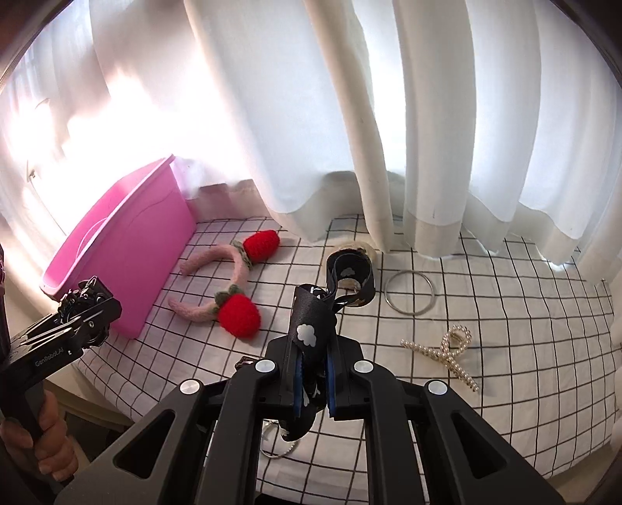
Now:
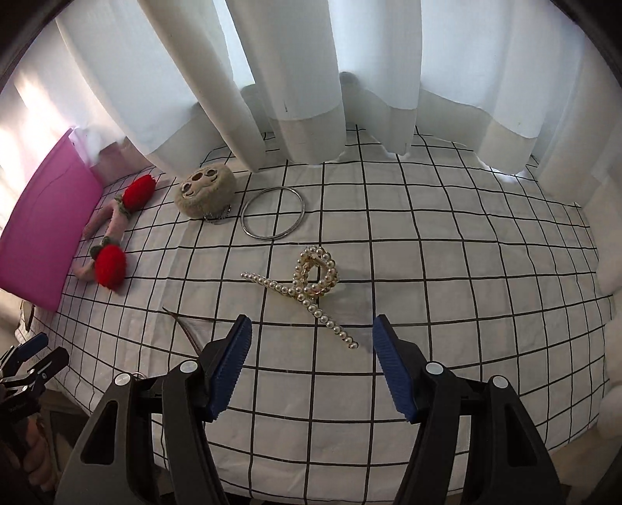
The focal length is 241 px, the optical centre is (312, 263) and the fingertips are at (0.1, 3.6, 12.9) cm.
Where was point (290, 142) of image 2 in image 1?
[422, 237]
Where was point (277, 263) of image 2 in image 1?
[419, 334]
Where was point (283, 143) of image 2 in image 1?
[412, 233]
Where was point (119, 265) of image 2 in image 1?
[257, 318]
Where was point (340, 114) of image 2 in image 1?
[461, 219]
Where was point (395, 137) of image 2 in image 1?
[493, 240]
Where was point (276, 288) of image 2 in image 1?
[428, 353]
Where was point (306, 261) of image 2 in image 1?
[451, 335]
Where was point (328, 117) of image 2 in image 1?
[456, 225]
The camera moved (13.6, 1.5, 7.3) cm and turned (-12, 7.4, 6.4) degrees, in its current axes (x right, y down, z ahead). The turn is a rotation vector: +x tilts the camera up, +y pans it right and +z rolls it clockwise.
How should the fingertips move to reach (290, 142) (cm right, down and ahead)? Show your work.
Match in image 1: (422, 237)
Lens distortion: too large to triangulate
Depth ≈ 25.4 cm
Right of the camera ≈ -2.6 cm
Down from the camera ≈ -14.1 cm
Offset = (right, down, depth) - fingertips = (-2.6, -14.1, 25.4) - (0.1, 3.6, 12.9) = (-2.7, -17.7, 12.5) cm
If I closed now, would that point be between the fingertips? no
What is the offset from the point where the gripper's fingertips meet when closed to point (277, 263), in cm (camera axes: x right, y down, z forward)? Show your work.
Match in image 1: (419, 334)
Lens distortion: too large to triangulate
Depth ≈ 22.3 cm
Right of the camera = (x - centre x) × depth / focal length = (277 - 312) × 22.3 / 241 = -3.2 cm
Down from the camera = (y - centre y) × depth / focal length = (263 - 263) × 22.3 / 241 = 0.0 cm
Offset = (right, down, depth) - fingertips = (-3.2, 0.0, 22.3) - (0.1, 3.6, 12.9) = (-3.3, -3.6, 9.4) cm
If I closed now, would that point be between the fingertips? no
